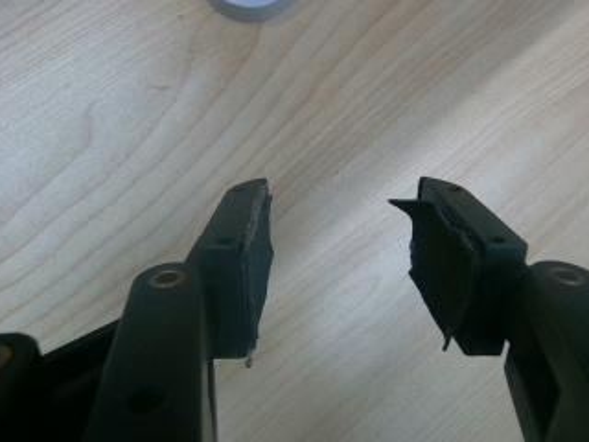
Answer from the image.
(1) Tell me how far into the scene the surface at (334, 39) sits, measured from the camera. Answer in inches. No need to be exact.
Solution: 7
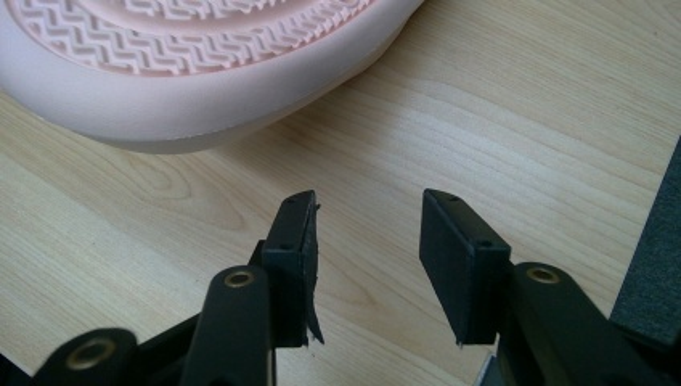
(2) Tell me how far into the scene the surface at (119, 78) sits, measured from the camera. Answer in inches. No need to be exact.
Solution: 4
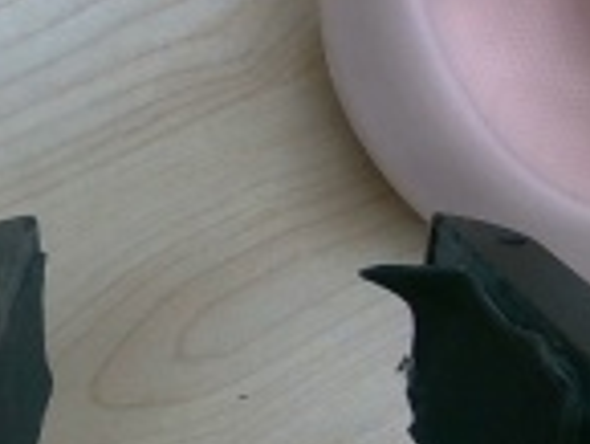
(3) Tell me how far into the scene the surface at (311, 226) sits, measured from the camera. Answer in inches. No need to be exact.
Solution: 8
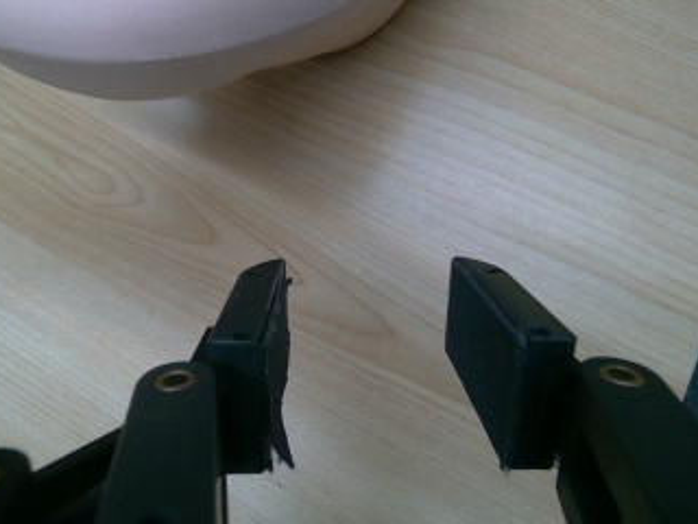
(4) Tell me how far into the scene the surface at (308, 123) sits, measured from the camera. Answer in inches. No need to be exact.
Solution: 8
